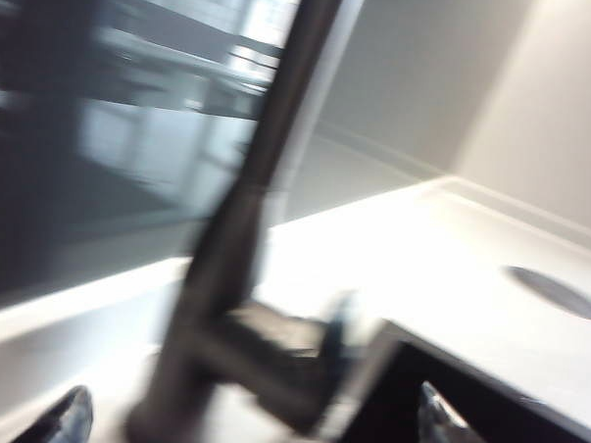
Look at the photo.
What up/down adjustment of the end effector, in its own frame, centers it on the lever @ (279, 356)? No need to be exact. 5 cm down
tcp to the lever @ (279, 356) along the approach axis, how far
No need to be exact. about 7 cm
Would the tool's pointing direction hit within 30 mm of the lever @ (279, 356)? no
